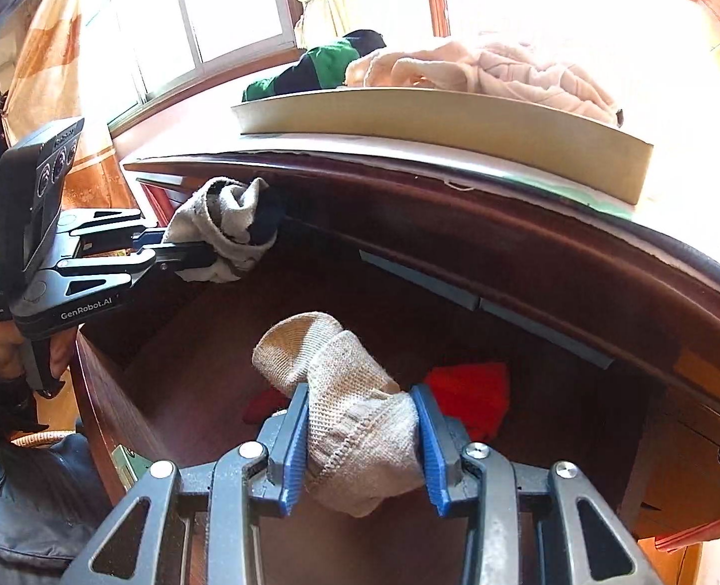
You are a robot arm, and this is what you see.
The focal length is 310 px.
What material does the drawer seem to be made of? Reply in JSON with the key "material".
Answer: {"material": "wood"}
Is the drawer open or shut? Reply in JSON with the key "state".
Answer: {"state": "open"}
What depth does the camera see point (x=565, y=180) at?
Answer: about 4.3 in
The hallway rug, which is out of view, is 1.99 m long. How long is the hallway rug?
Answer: The hallway rug is 1.99 m long.
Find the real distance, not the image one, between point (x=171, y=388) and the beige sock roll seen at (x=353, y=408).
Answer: about 8.9 in
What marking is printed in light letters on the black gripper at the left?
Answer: GenRobot.AI
